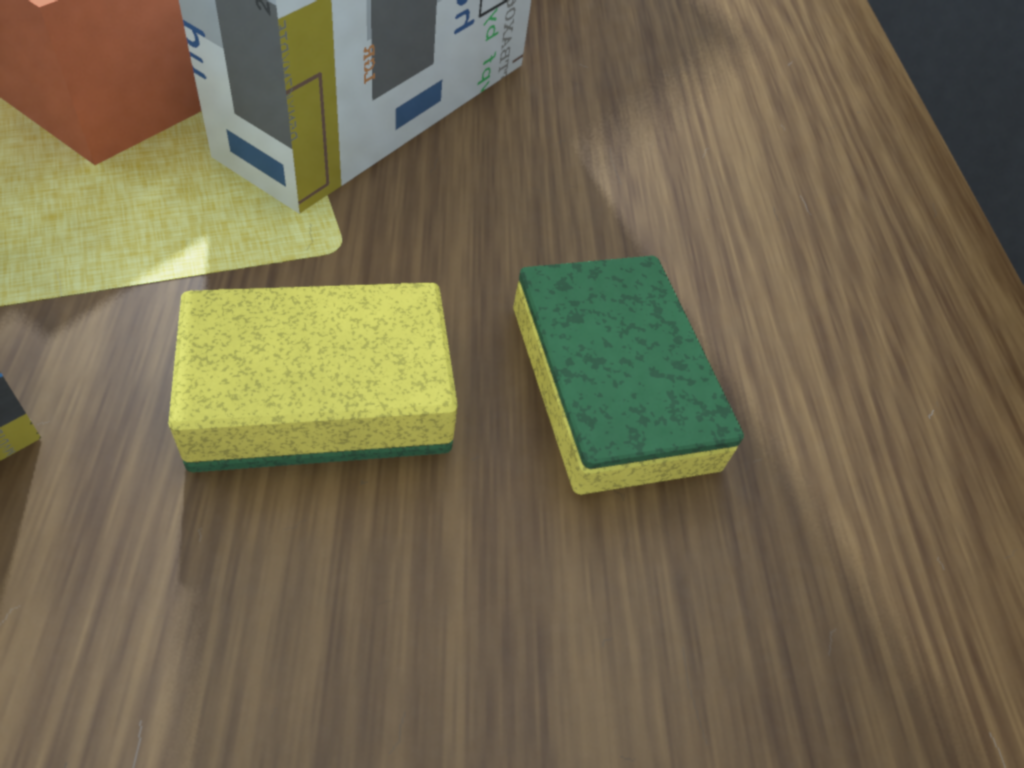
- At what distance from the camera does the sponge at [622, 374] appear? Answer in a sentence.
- The sponge at [622, 374] has a depth from the camera of 30.2 cm.
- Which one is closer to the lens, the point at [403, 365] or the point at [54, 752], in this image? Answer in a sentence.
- Measured from the camera, the closer of the point at [403, 365] and the point at [54, 752] is the point at [54, 752].
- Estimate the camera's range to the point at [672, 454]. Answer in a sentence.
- The distance between the lens and the point at [672, 454] is 28.7 cm.
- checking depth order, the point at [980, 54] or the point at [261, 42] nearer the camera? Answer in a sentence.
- Of the point at [980, 54] and the point at [261, 42], nearest the camera position is the point at [261, 42].
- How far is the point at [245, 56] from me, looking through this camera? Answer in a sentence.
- From the look of it, the point at [245, 56] is 31.7 cm from the camera.
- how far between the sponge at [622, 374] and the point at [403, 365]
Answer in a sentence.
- The straight-line distance between the sponge at [622, 374] and the point at [403, 365] is 8.2 cm.
